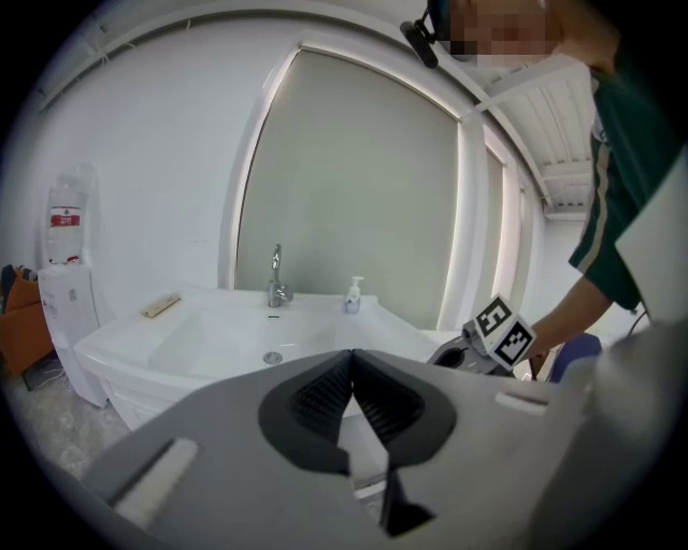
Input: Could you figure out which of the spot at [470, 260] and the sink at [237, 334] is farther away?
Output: Farther: the spot at [470, 260]
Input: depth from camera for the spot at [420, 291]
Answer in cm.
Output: The camera is 117.1 cm from the spot at [420, 291].
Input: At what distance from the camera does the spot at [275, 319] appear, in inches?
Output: 23.1 in, roughly.
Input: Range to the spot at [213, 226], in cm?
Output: Looks like 54.8 cm.
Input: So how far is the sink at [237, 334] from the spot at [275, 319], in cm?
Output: Around 15.7 cm, point to point.
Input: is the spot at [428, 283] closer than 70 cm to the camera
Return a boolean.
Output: false
